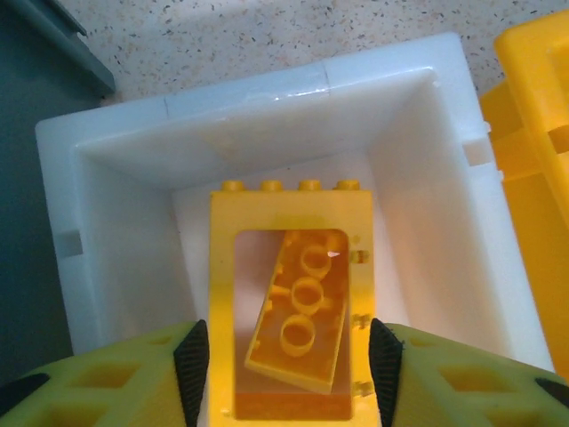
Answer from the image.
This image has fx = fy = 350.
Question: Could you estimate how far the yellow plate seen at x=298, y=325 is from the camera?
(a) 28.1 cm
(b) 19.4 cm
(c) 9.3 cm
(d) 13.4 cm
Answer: (d)

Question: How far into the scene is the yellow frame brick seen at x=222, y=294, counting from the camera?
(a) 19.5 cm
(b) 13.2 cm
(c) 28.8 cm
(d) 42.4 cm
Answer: (b)

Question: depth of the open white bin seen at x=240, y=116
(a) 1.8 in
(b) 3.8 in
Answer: (b)

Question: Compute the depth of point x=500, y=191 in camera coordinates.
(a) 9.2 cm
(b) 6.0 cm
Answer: (a)

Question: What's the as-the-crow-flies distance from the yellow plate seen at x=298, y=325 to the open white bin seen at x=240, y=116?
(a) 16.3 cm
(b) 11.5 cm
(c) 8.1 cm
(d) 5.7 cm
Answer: (c)

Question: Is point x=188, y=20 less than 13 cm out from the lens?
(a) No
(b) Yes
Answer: (a)

